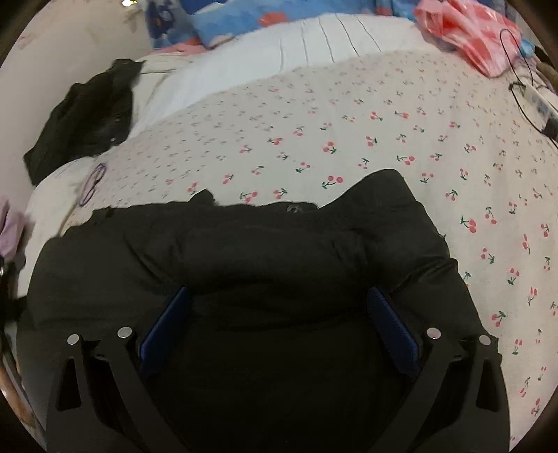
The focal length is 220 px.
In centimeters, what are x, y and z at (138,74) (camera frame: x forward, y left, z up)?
(45.9, 46.4, 51.3)

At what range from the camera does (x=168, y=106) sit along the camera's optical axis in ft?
1.468

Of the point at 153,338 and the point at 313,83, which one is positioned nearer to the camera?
the point at 153,338

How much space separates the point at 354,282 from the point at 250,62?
509 millimetres

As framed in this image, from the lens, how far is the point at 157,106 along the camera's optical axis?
46.7 centimetres

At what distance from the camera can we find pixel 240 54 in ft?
1.360

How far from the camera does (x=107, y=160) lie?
0.416m

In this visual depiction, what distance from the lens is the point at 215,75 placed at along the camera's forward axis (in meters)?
0.412

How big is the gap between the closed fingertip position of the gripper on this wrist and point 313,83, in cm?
30.8

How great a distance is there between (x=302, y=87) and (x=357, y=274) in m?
0.298

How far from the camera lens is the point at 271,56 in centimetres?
36.9

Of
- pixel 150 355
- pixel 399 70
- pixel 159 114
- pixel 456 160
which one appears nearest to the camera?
pixel 150 355

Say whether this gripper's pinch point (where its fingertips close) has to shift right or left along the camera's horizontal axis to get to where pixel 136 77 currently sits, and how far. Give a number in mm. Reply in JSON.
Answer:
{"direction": "left", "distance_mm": 468}

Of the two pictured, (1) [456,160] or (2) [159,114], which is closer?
(1) [456,160]

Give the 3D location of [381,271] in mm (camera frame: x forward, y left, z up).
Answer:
(114, -61, -26)

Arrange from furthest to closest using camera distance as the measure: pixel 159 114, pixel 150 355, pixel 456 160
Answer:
pixel 159 114, pixel 456 160, pixel 150 355

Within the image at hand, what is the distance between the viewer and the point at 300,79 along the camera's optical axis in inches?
11.80

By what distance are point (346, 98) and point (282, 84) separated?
5.59 inches

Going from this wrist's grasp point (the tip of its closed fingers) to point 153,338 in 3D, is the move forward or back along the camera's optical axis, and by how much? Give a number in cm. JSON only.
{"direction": "back", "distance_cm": 6.3}

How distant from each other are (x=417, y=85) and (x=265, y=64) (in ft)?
1.057

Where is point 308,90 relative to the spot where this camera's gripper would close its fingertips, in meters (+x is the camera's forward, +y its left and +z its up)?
(0.141, -0.044, 0.241)

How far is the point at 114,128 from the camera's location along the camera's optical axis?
1.424 ft

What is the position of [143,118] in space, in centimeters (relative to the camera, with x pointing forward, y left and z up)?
(47.5, 39.2, 31.8)

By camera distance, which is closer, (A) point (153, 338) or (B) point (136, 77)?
(A) point (153, 338)

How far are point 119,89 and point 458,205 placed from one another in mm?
798

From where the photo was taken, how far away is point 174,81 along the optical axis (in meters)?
0.476

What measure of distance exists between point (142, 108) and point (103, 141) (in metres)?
0.156
